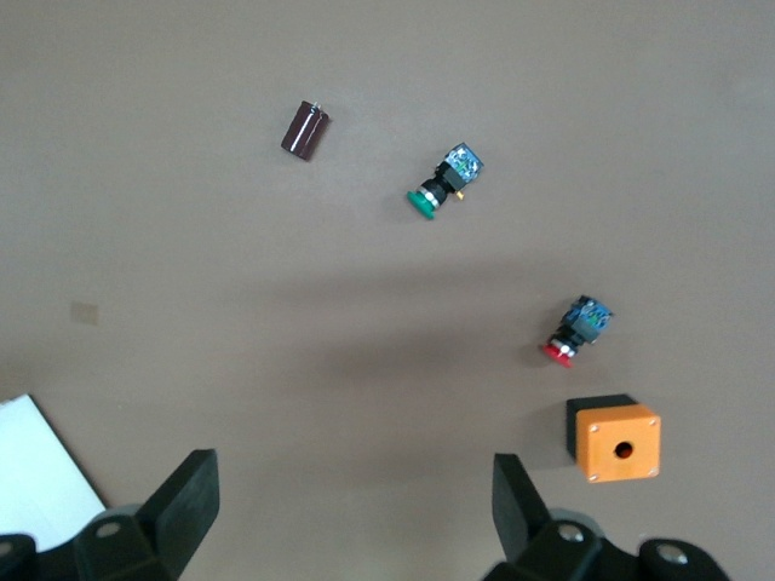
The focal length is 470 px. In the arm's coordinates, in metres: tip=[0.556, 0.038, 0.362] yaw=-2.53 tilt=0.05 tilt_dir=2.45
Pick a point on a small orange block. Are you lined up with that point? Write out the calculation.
Small orange block: pixel (614, 438)
Spot straight below the gripper: (373, 292)
Error right in the picture ≈ 0.255 m
Error up in the picture ≈ -0.153 m
Picture right, in the arm's axes = (cos(yaw), sin(yaw)) = (cos(-2.53), sin(-2.53)) = (-0.819, -0.574)
Picture up, in the arm's axes = (-sin(yaw), cos(yaw)) = (0.574, -0.819)
Move = error right · picture right + error up · picture up = 0.255 · (-0.819, -0.574) + (-0.153) · (0.574, -0.819) = (-0.297, -0.021) m
Target = tip + move = (0.556, 0.038) + (-0.297, -0.021) = (0.259, 0.017) m
Distance to move = √((-0.297)² + (-0.021)²) = 0.298 m
Lined up (within 0.02 m)? 0.298 ≥ 0.02, so no
